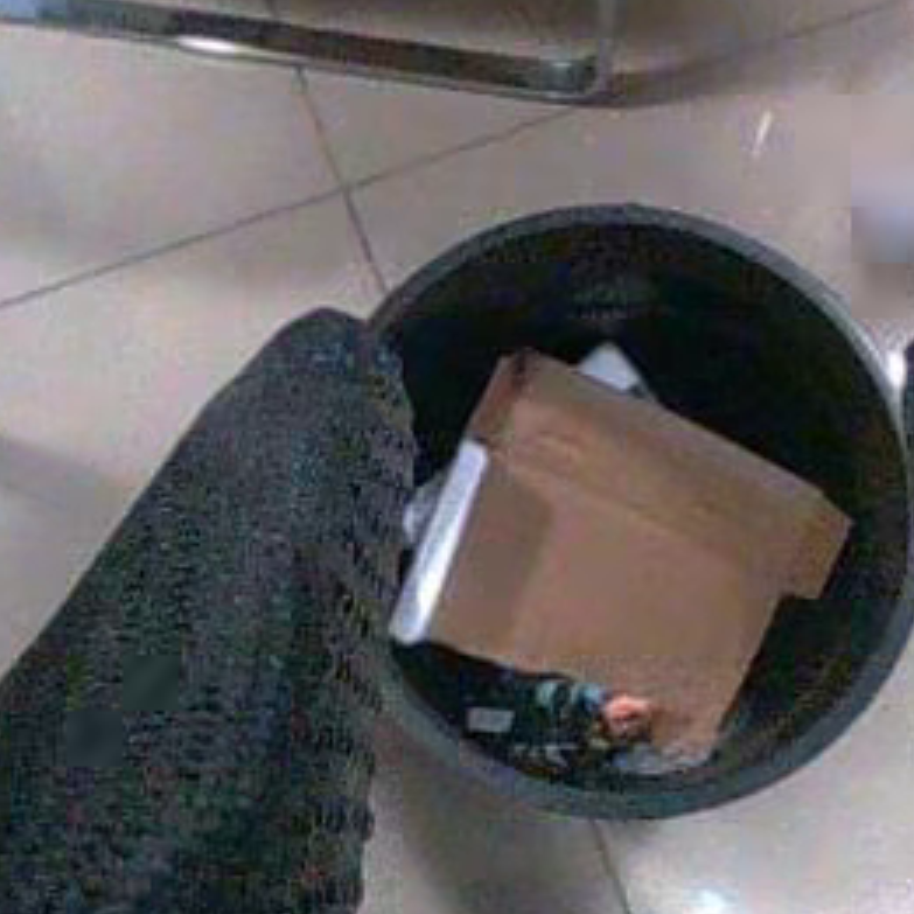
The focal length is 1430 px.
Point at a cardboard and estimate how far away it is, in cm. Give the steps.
Location: (635, 544)
Opposite edges: (568, 675), (686, 420)
Span in pixels = √((686 - 568)² + (675 - 420)²) = 281 px
Actual span ≈ 13.5 cm
Depth = focal length · actual span / span in pixels = 1430 · 13.5 / 281 = 68.7 cm
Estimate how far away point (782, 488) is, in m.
0.659
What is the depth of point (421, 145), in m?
0.913
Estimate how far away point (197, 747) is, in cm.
6.2
